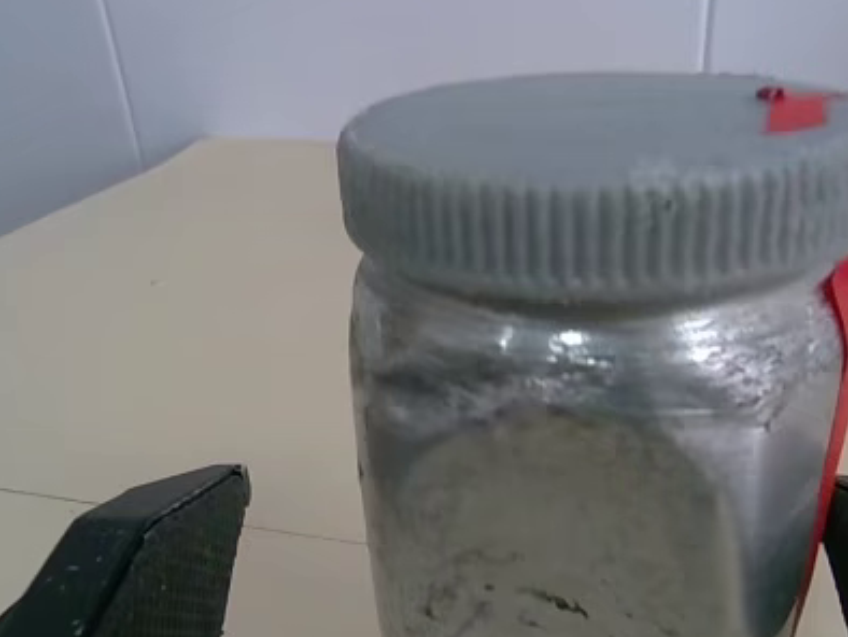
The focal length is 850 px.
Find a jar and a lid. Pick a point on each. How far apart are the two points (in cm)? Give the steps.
Jar: at (597, 635), depth ≈ 8.3 cm
Lid: at (612, 171), depth ≈ 5.9 cm
Difference in the image plane ≈ 3.8 cm
Depth difference = 8.3 - 5.9 = 2.4 cm
Distance = √(difference in the image plane² + depth difference²) = √(3.8² + 2.4²) = 4.5 cm
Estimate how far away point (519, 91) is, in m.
0.083
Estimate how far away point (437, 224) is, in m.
0.064
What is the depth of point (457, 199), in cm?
6.2
